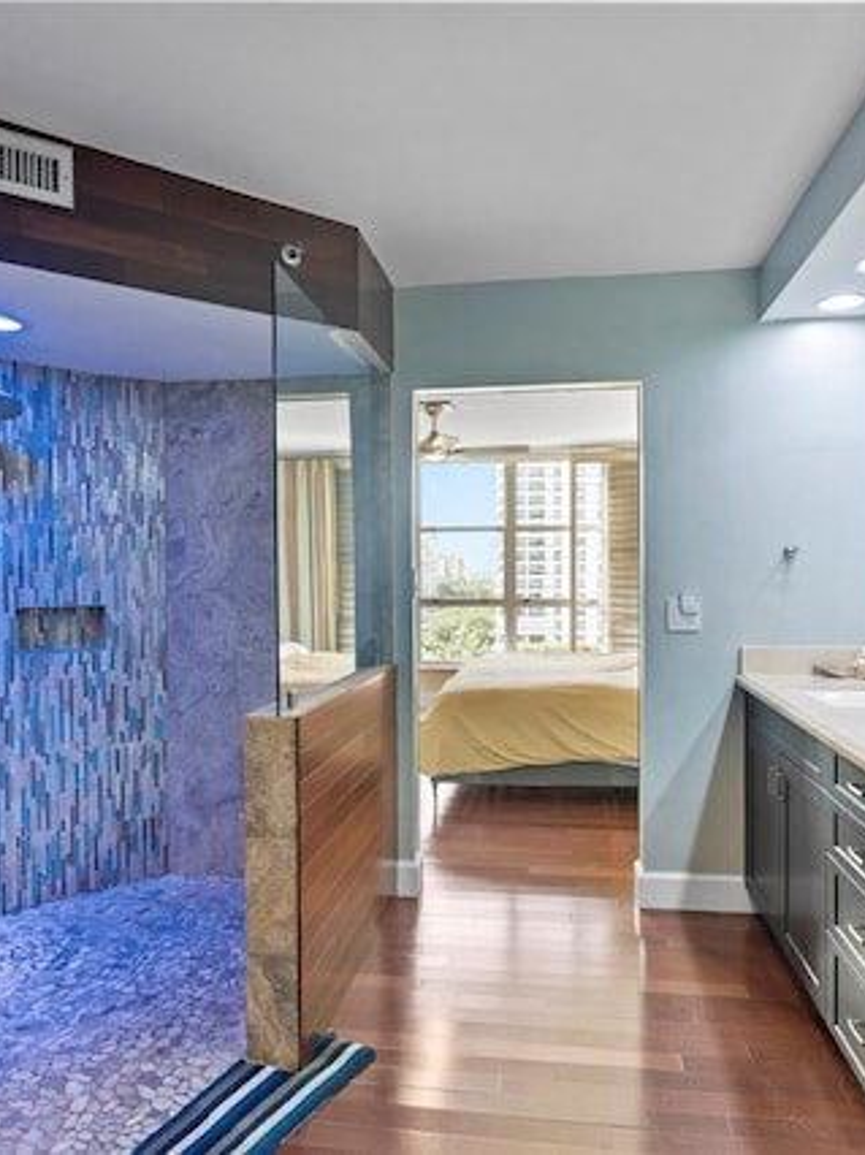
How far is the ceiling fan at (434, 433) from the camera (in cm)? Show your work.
Opposite edges: (438, 400), (438, 459)
Actual size ≈ 39.1 cm
Size in pixels = 459 - 400 = 59 px
Focal length ≈ 770 px
Depth = focal length · actual size / size in pixels = 770 · 39.1 / 59 = 510.3 cm
